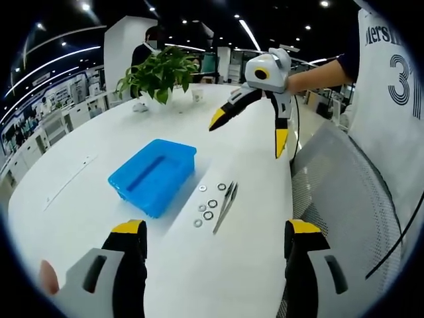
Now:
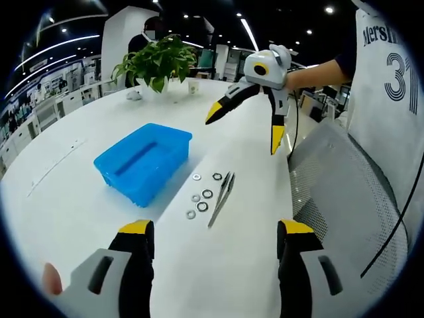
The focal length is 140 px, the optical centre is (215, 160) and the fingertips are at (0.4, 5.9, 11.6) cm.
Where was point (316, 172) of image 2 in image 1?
[317, 176]
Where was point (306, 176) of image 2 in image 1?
[308, 179]
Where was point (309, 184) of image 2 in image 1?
[311, 188]
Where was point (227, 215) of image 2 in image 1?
[231, 223]
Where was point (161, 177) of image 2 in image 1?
[171, 191]
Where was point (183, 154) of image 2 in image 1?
[190, 168]
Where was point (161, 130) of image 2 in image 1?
[169, 146]
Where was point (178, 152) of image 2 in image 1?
[185, 166]
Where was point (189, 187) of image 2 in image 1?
[196, 198]
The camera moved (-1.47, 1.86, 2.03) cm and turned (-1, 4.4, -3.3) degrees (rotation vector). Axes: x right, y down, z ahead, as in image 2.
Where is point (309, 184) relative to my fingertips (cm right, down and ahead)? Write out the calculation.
Match in image 1: (311, 188)
Lens distortion: too large to triangulate
Depth by eye: about 25.9 cm
Right of the camera: about 20.9 cm
Down from the camera: about 5.3 cm
Offset = (right, down, depth) - fingertips = (20.9, 5.3, 25.9) - (0.4, 5.9, 11.6) = (20.5, -0.6, 14.3) cm
Between the fingers? no
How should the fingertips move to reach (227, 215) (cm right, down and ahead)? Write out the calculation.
Match in image 1: (231, 223)
Lens distortion: small
Corrected for the turn = (231, 223) rotated by (1, -4.4, 3.3) degrees = (217, 220)
Parallax in x = 217 - 227 = -10 px
Pixels from centre = 217 - 215 = 2 px
Depth = (focal length * move right - pixels from centre * move ahead) / parallax = (140 * (-1.47) - 2 * 2.03) / (-10) = (-205.8 - 4.06) / (-10) = -209.86 / (-10) = 21.0 cm
Right of the camera: about 2.0 cm
Down from the camera: about 8.8 cm
Offset = (right, down, depth) - fingertips = (2.0, 8.8, 21.0) - (0.4, 5.9, 11.6) = (1.6, 2.9, 9.4) cm
Between the fingers? no
